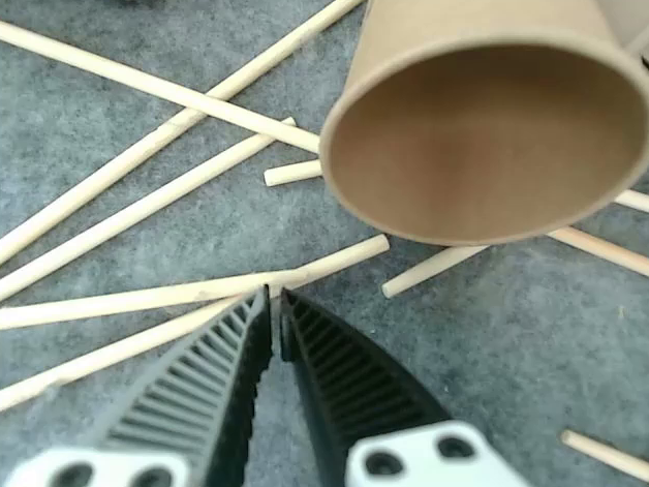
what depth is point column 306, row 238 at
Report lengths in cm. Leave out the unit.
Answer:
14.6
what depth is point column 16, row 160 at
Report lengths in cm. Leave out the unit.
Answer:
14.6
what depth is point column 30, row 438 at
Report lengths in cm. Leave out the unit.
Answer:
13.7
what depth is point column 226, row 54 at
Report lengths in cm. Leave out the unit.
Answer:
15.6
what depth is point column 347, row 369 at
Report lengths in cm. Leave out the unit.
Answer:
9.8
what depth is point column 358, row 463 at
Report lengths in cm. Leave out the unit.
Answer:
7.2
